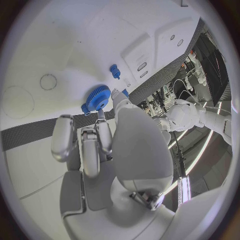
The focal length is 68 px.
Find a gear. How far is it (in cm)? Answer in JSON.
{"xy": [96, 98], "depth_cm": 13.6}
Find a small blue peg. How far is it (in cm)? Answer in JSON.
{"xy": [115, 71], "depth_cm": 10.4}
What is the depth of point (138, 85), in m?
0.242
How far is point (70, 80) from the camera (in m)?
0.079
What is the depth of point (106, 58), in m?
0.085
